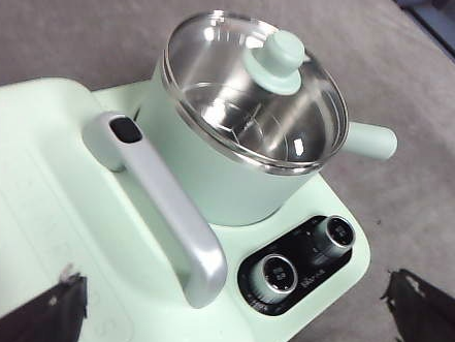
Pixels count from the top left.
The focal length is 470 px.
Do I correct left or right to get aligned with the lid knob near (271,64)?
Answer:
right
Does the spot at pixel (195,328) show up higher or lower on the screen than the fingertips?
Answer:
lower
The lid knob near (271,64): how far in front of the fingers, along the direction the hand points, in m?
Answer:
approx. 0.236 m
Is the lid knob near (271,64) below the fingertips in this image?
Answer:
no
